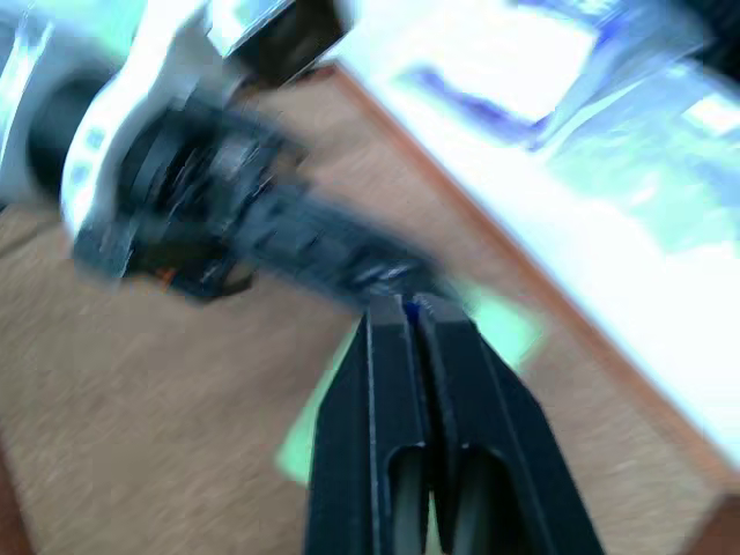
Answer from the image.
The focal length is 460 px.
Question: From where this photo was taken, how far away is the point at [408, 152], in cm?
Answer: 31.8 cm.

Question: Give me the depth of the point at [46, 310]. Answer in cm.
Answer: 20.5 cm.

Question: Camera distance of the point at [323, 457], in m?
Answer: 0.060 m.

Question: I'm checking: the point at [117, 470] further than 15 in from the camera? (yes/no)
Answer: No.

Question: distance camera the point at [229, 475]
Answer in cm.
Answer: 18.3 cm.

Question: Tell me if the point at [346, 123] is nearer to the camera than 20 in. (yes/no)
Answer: Yes.

